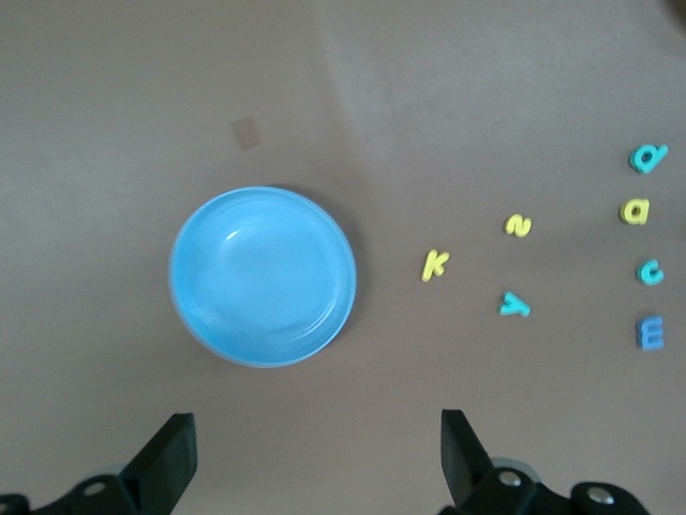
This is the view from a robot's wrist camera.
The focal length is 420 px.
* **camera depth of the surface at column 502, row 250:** 455 mm
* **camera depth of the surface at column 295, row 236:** 449 mm
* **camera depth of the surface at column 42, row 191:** 448 mm
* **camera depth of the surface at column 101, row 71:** 418 mm
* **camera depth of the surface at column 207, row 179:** 442 mm
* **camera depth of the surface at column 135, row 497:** 110 mm
